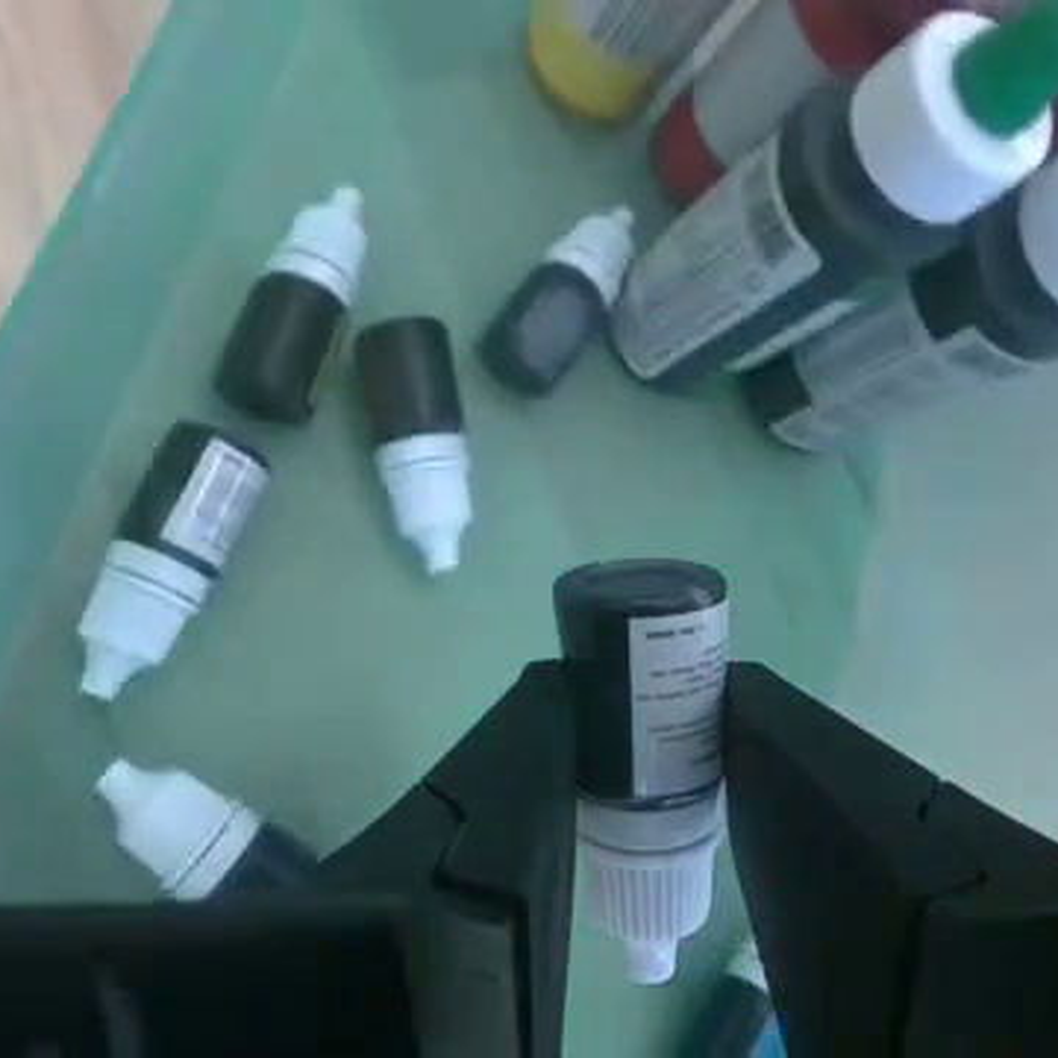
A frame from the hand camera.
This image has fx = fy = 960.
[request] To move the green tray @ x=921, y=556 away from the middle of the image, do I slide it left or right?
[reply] right
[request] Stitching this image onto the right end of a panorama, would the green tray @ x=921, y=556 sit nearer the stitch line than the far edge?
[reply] no
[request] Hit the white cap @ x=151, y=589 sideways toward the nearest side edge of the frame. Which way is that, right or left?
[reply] left
